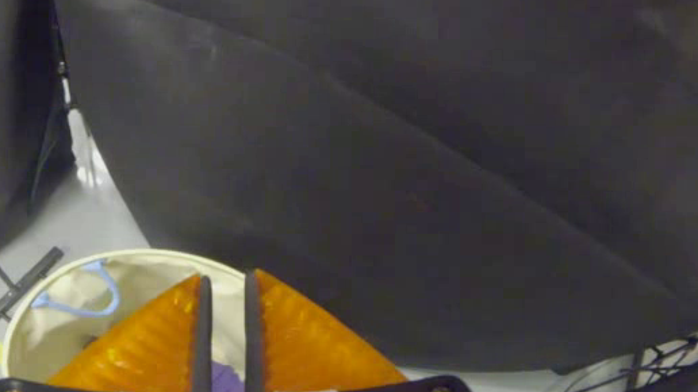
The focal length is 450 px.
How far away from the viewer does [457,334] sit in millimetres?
715

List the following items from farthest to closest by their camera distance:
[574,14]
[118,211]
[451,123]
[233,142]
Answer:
[118,211], [233,142], [451,123], [574,14]

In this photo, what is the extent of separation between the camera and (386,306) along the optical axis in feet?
2.416

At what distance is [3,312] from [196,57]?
79.8 centimetres

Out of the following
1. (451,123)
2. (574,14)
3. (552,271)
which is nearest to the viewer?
(574,14)

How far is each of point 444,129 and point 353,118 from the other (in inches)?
4.25

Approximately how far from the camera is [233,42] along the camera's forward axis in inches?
18.89

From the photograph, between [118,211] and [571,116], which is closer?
[571,116]

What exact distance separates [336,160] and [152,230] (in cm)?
58.3

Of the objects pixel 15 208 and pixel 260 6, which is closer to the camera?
pixel 260 6

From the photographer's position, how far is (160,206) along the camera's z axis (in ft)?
2.696

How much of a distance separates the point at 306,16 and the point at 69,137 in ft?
2.784

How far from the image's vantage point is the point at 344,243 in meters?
0.662

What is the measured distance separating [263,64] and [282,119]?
86mm

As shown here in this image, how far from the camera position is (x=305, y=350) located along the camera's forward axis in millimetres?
106

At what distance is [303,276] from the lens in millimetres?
776

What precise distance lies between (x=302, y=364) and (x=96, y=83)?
0.744 m

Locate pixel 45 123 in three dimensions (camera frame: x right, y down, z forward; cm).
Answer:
(-64.7, -15.3, 74.9)

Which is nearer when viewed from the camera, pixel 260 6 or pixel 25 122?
pixel 260 6

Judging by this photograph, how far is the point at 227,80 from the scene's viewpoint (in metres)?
0.526

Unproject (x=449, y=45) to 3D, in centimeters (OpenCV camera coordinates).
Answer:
(10.5, -15.8, 39.2)

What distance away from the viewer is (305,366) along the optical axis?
0.099 meters

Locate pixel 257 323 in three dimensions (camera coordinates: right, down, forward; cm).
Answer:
(-2.3, 4.1, 11.5)
